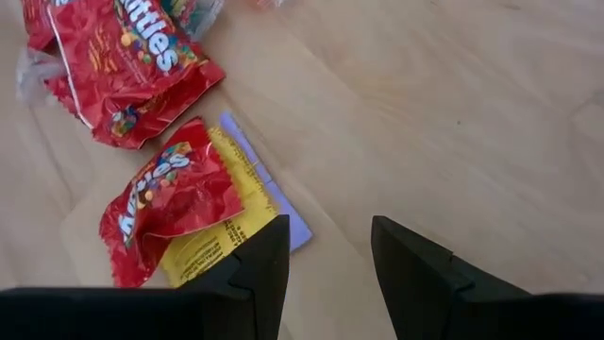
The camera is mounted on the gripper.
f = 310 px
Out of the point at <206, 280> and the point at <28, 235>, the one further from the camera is the point at <28, 235>.
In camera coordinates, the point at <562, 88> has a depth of one hundred fourteen millimetres.
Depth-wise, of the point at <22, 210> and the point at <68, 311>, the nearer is the point at <68, 311>.
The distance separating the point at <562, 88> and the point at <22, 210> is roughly three hundred eleven millimetres.
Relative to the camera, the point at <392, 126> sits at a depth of one hundred thirty-three millimetres.
